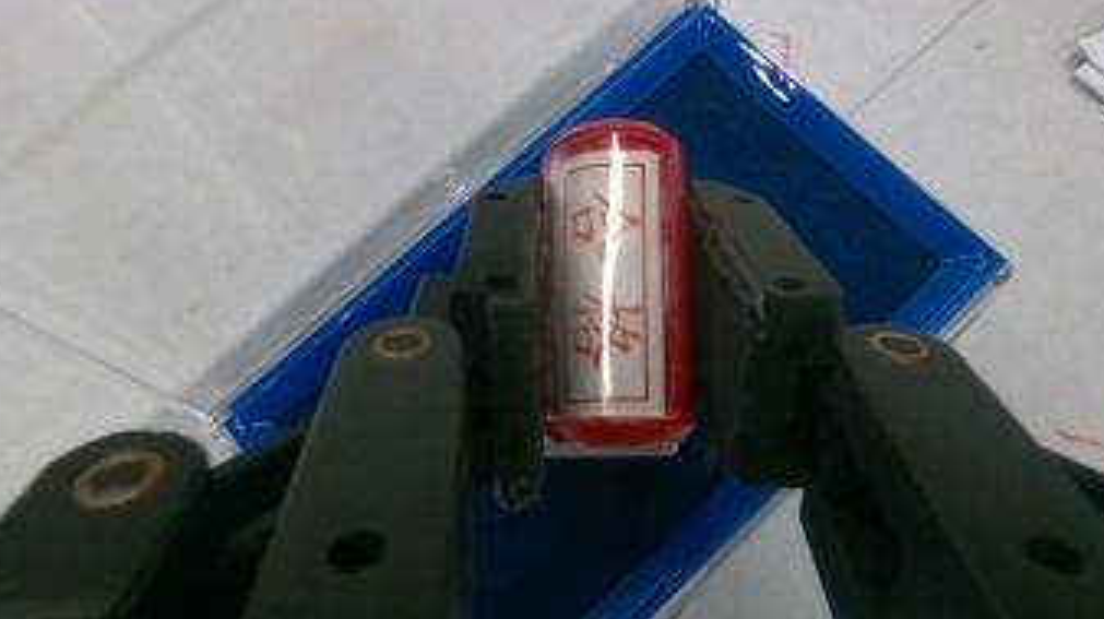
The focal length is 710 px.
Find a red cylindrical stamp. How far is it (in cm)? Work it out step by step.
Location: (614, 273)
Edges: (611, 119), (619, 443)
Apparent span = √((619 − 611)² + (443 − 119)²) = 324 px
Real span ≈ 4.8 cm
Depth = focal length × real span ÷ apparent span = 710 × 4.8 ÷ 324 = 10.5 cm
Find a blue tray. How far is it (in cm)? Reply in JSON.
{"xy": [591, 558], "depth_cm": 12.9}
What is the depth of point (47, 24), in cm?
18.4
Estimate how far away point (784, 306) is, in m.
0.081
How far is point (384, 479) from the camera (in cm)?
6.0
